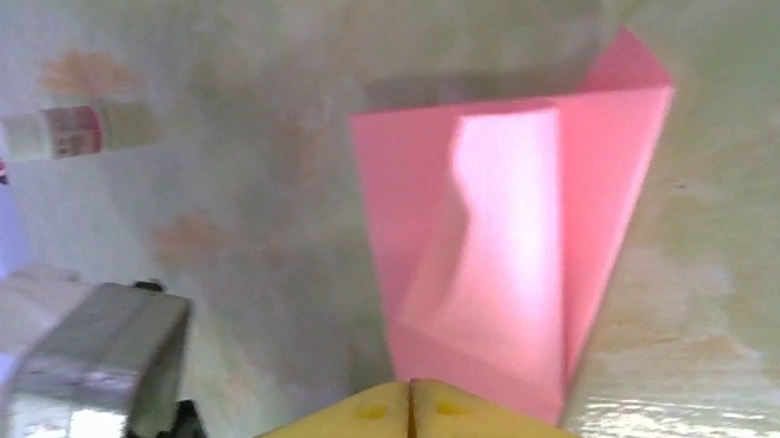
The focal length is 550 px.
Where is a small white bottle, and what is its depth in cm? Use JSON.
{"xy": [94, 128], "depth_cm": 31.3}
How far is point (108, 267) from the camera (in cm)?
38.2
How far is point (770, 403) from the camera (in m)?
0.09
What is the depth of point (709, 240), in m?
0.10
